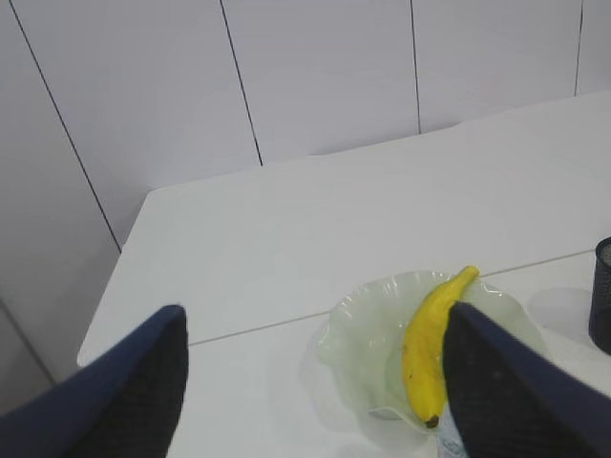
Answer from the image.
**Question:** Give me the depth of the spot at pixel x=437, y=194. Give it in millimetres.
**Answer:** about 842 millimetres

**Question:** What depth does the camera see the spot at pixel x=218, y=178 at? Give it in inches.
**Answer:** about 43.4 inches

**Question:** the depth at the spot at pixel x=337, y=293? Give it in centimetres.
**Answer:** about 64.7 centimetres

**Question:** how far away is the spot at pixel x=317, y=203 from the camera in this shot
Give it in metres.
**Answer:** about 0.893 metres

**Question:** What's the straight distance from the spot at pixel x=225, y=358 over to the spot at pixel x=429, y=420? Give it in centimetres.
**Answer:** about 26.9 centimetres

